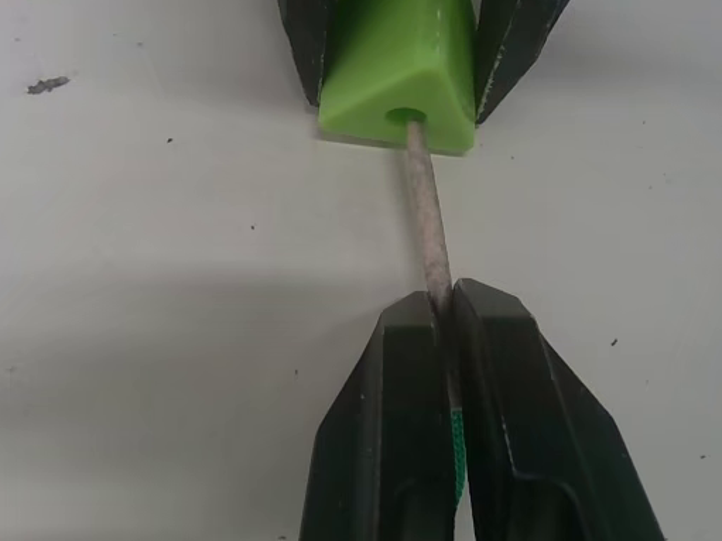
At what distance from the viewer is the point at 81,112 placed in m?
0.107

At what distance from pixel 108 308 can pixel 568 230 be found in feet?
0.287

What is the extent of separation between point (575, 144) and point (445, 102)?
0.036 metres

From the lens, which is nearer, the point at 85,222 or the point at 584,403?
the point at 584,403

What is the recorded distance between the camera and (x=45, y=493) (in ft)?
0.301

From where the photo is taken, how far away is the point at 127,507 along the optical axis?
9.2 cm

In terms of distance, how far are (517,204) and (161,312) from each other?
0.070 meters

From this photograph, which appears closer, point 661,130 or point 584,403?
point 584,403

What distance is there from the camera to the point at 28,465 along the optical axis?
0.093 meters

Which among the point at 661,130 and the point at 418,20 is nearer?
the point at 418,20

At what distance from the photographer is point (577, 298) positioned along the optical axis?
107mm

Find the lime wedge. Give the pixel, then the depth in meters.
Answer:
(404,41), 0.090 meters

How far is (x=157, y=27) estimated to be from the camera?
11.2cm

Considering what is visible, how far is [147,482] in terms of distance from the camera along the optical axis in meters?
0.093

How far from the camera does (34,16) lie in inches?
4.38

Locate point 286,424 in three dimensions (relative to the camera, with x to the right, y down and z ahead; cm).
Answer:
(-1.3, 2.6, 9.6)

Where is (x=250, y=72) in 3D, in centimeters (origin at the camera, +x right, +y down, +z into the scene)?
(-2.2, -3.9, 11.1)
